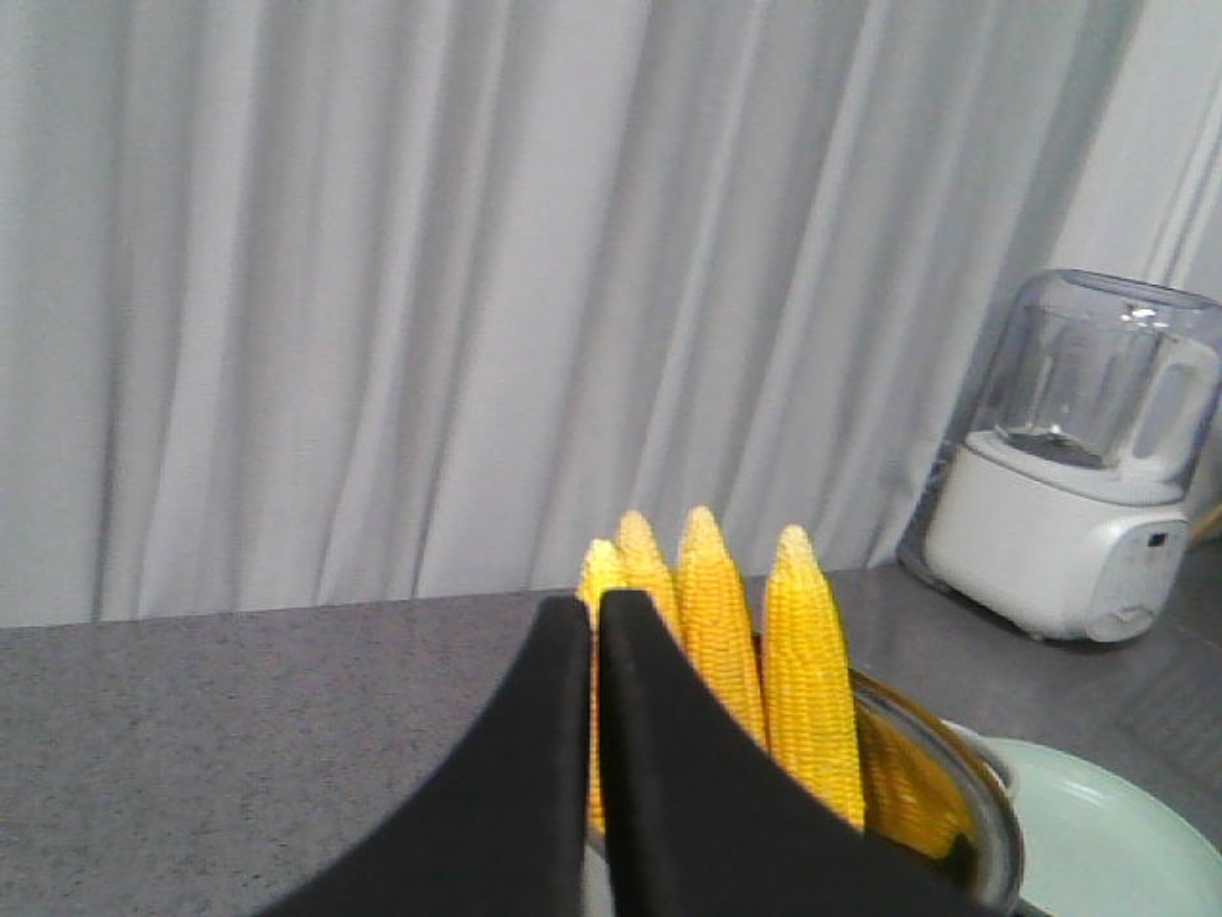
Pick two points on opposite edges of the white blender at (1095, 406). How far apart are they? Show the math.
Real size ≈ 36.4 cm
Opposite edges: (1029, 632), (1132, 282)
Size in pixels = √((1132 - 1029)² + (632 - 282)²) = 365 px
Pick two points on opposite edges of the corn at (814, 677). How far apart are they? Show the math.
Real size ≈ 4.6 cm
Opposite edges: (765, 683), (848, 674)
Size in pixels = √((848 - 765)² + (683 - 674)²) = 83 px
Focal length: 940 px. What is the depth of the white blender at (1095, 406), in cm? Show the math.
Depth = focal length · real size / size in pixels = 940 · 36.4 / 365 = 93.7 cm
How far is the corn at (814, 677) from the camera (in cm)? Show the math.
Depth = focal length · real size / size in pixels = 940 · 4.6 / 83 = 52.1 cm
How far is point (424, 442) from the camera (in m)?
0.779
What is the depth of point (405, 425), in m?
0.761
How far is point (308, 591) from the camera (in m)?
0.775
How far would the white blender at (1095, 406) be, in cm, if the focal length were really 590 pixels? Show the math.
Depth = focal length · real size / size in pixels = 590 · 36.4 / 365 = 58.8 cm
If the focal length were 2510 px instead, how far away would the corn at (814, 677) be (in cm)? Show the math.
Depth = focal length · real size / size in pixels = 2510 · 4.6 / 83 = 139.1 cm
